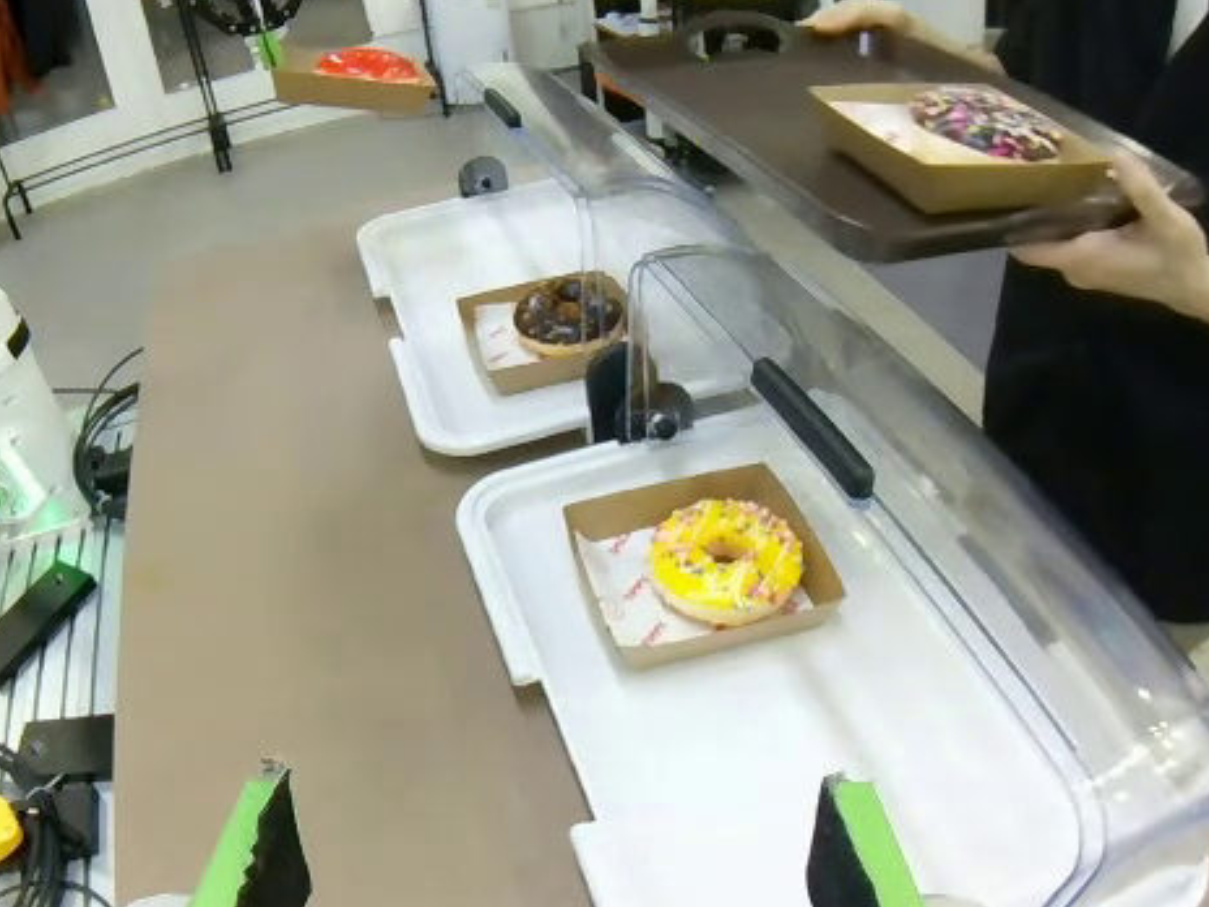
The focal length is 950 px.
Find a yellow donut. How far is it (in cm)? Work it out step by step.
Pixel: (725, 561)
Edges: (650, 562), (801, 562)
Size in the image = 801 - 650 = 151 px
Actual size ~ 9.2 cm
Depth = focal length * actual size / size in the image = 950 * 9.2 / 151 = 57.9 cm
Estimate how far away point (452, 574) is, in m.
0.630
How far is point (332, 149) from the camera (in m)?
3.610
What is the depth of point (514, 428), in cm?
69.8
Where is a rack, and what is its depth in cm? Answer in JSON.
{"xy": [100, 157], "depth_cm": 371.8}
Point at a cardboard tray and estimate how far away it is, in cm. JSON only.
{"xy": [639, 509], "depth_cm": 62.0}
